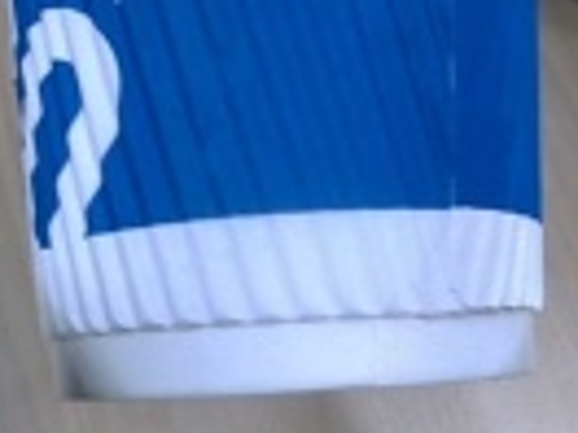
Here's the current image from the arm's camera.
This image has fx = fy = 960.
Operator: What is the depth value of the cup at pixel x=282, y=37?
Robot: about 9.2 cm
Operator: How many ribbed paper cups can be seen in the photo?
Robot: One
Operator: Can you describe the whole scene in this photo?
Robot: A close-up shows the lower part of a ribbed paper cup in blue and white. A curved white design runs down its left side, and a smooth white base shows below the ribbed layer. The background is a plain, blurry beige surface.
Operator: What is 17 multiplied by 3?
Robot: 51
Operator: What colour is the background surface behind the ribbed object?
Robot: Light brown or beige
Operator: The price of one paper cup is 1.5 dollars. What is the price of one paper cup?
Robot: One paper cup costs 1.5 dollars.
